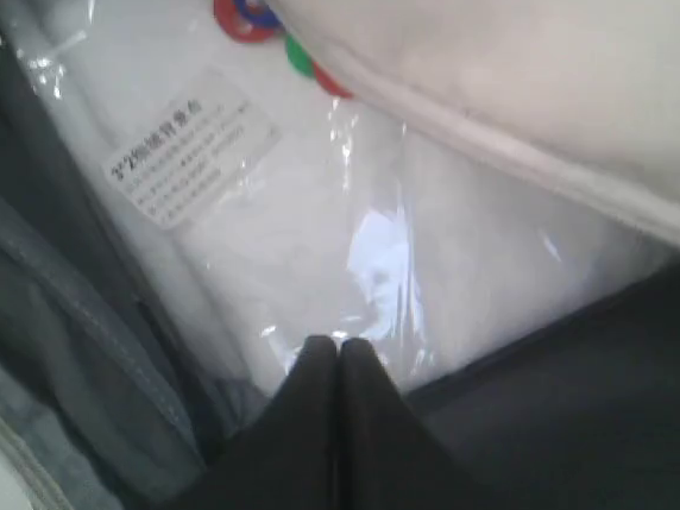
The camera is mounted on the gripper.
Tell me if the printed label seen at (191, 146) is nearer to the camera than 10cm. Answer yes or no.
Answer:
no
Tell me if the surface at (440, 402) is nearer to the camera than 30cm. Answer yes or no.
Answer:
yes
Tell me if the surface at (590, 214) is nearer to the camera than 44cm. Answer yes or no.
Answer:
yes
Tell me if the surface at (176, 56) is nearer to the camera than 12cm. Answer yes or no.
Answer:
no
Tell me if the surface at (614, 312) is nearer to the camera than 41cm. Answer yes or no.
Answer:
yes
